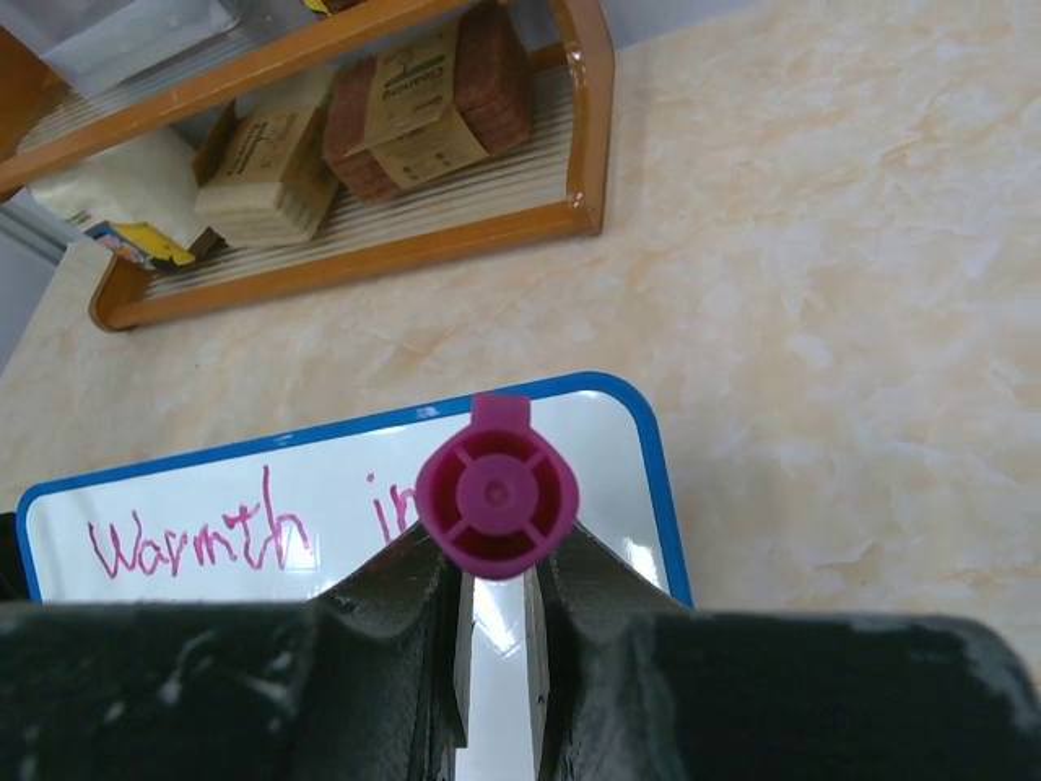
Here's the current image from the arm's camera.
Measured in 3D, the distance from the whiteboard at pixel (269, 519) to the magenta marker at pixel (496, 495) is two hundred four millimetres.
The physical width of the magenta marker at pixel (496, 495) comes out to sixteen millimetres.
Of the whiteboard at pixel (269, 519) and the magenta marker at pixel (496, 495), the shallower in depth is the magenta marker.
